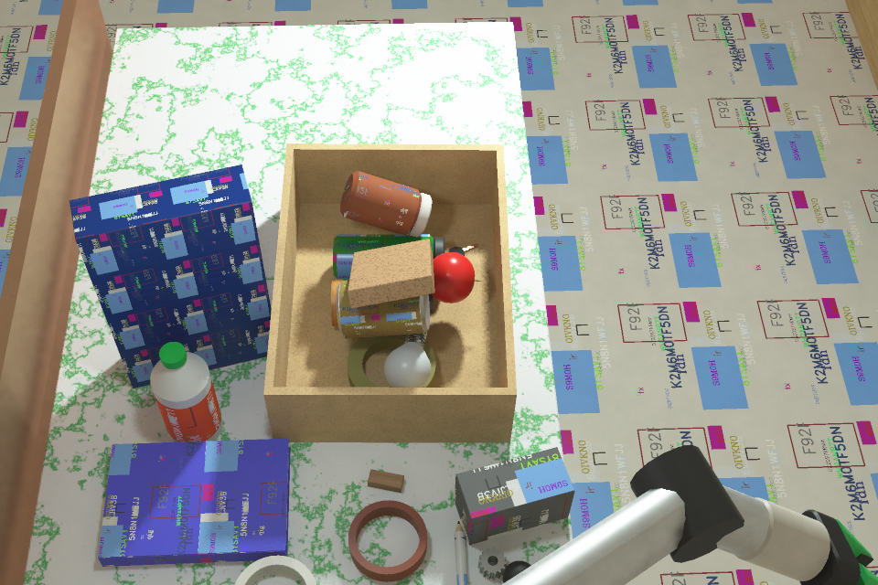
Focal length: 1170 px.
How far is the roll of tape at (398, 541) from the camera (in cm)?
138.0
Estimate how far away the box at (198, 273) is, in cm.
134.4
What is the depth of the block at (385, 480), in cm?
143.7
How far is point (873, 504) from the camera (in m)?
2.38
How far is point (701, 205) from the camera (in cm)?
282.5
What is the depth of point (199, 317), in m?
1.45
